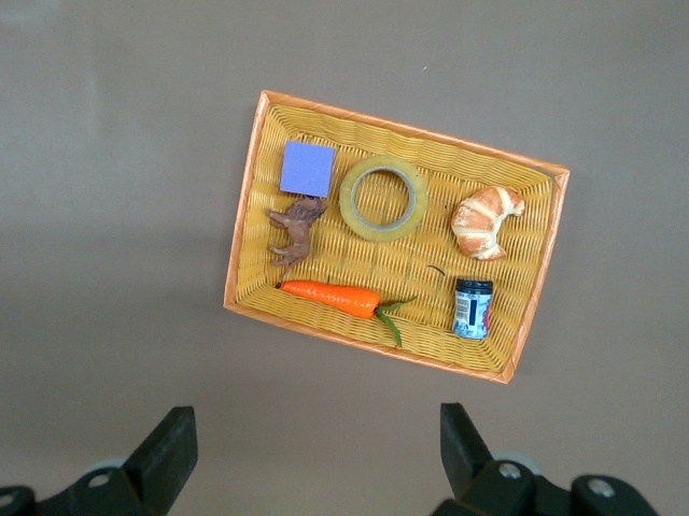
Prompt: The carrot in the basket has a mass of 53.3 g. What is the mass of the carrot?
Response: 53.3 g

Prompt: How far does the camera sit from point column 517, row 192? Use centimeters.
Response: Approx. 56.0 cm

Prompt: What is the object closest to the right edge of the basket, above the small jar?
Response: A croissant

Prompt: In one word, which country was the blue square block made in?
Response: Unknown; the photo can't show that.

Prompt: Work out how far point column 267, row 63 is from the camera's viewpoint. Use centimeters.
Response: Approx. 56.5 cm

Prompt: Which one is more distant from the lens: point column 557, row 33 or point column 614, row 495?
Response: Point column 557, row 33

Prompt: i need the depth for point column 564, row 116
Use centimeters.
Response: Approx. 55.6 cm

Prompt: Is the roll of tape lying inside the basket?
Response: Yes, the roll of tape is lying inside the basket.

